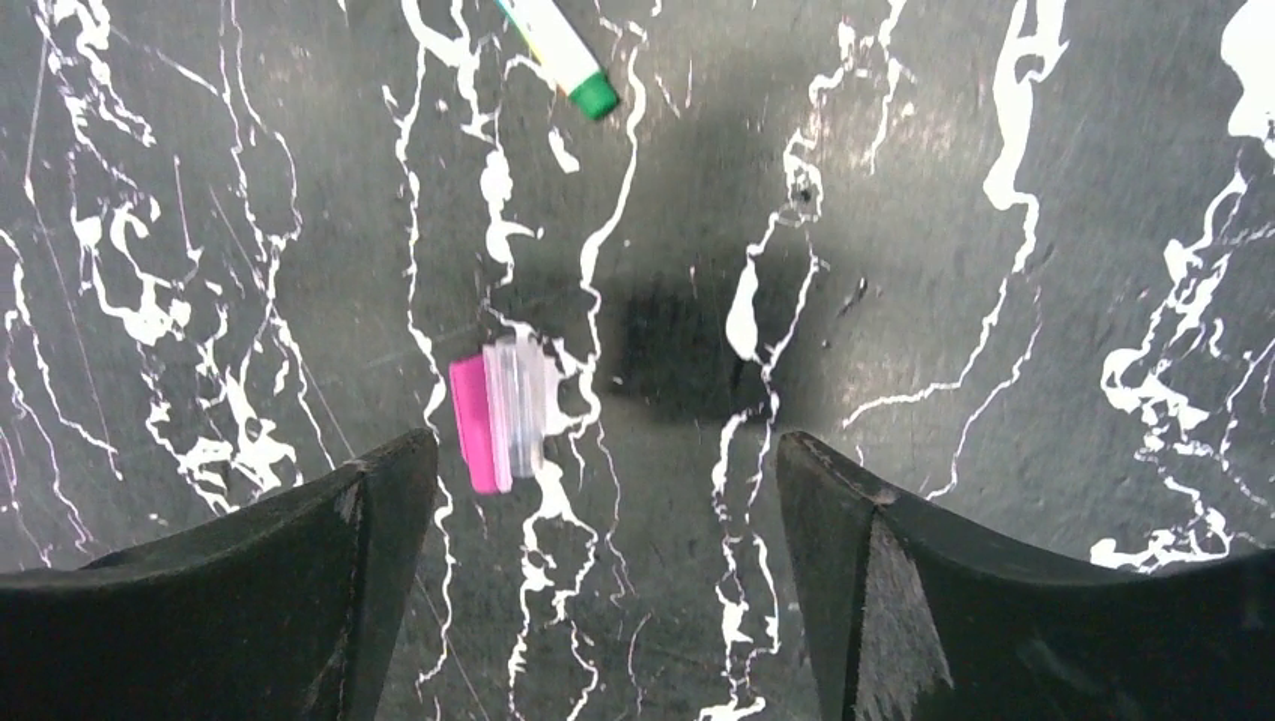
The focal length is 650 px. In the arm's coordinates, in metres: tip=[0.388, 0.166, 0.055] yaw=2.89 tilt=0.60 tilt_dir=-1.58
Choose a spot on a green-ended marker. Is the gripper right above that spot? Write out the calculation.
Green-ended marker: pixel (560, 51)
Where the gripper would land: (630, 389)
Gap right in the picture ≈ -0.015 m
Gap up in the picture ≈ 0.087 m
Picture right, in the arm's axes = (cos(yaw), sin(yaw)) = (cos(2.89), sin(2.89)) = (-0.969, 0.249)
Picture up, in the arm's axes = (-sin(yaw), cos(yaw)) = (-0.249, -0.969)
Move = gap right × picture right + gap up × picture up = -0.015 × (-0.969, 0.249) + 0.087 × (-0.249, -0.969) = (-0.007, -0.088) m
Target = tip + move = (0.388, 0.166) + (-0.007, -0.088) = (0.381, 0.078) m
Distance to move = √((-0.007)² + (-0.088)²) = 0.088 m
Lined up (within 0.02 m)? 0.088 ≥ 0.02, so no
